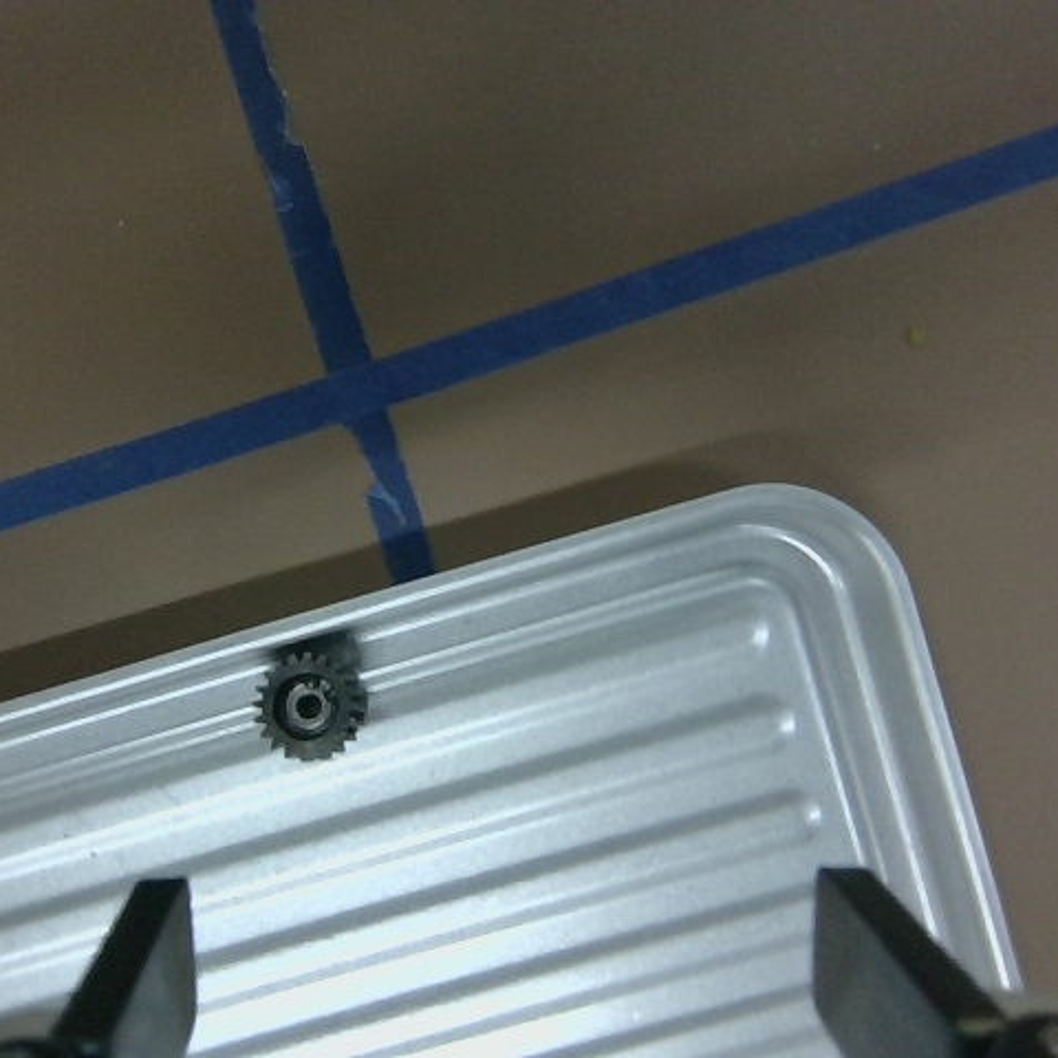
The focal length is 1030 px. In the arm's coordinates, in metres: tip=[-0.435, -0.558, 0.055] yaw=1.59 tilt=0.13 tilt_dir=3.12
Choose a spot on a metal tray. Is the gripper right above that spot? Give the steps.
Metal tray: pixel (649, 717)
Where the gripper would land: (477, 809)
Offset right in the picture ~ 0.036 m
Offset up in the picture ~ 0.018 m
Picture right, in the arm's axes = (cos(yaw), sin(yaw)) = (cos(1.59), sin(1.59)) = (-0.019, 1.000)
Picture up, in the arm's axes = (-sin(yaw), cos(yaw)) = (-1.000, -0.019)
Move = offset right * picture right + offset up * picture up = 0.036 * (-0.019, 1.000) + 0.018 * (-1.000, -0.019) = (-0.019, 0.036) m
Target = tip + move = (-0.435, -0.558) + (-0.019, 0.036) = (-0.454, -0.522) m
Length of the move = sqrt((-0.019)**2 + 0.036**2) = 0.041 m
Lined up (within 0.02 m)? 0.041 >= 0.02, so no
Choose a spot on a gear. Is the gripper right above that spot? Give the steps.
Gear: pixel (311, 704)
Where the gripper would land: (477, 809)
Offset right in the picture ~ -0.034 m
Offset up in the picture ~ 0.024 m
Picture right, in the arm's axes = (cos(yaw), sin(yaw)) = (cos(1.59), sin(1.59)) = (-0.019, 1.000)
Picture up, in the arm's axes = (-sin(yaw), cos(yaw)) = (-1.000, -0.019)
Move = offset right * picture right + offset up * picture up = -0.034 * (-0.019, 1.000) + 0.024 * (-1.000, -0.019) = (-0.023, -0.034) m
Target = tip + move = (-0.435, -0.558) + (-0.023, -0.034) = (-0.458, -0.592) m
Length of the move = sqrt((-0.023)**2 + (-0.034)**2) = 0.041 m
Lined up (within 0.02 m)? 0.041 >= 0.02, so no
